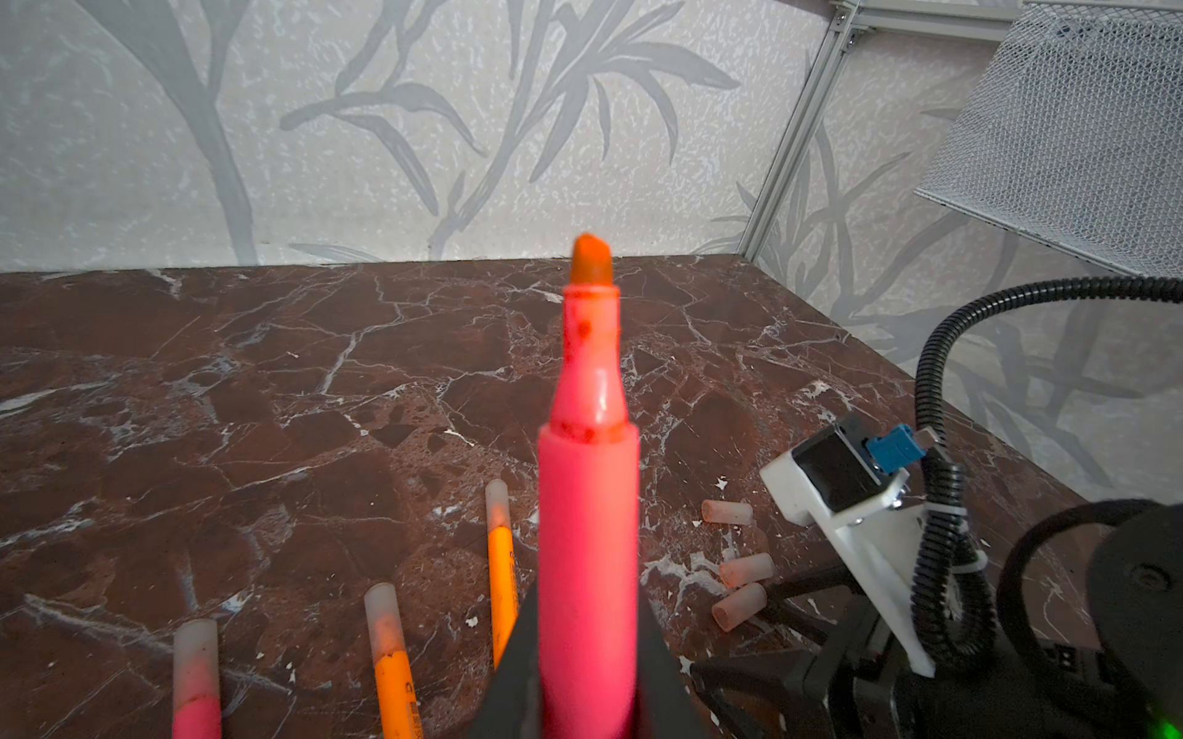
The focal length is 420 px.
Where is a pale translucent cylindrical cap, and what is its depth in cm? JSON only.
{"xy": [745, 601], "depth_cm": 26.8}
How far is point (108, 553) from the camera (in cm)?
22.5
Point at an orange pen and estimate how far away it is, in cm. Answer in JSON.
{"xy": [388, 648], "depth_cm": 20.8}
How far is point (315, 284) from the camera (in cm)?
44.5
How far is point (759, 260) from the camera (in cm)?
84.3
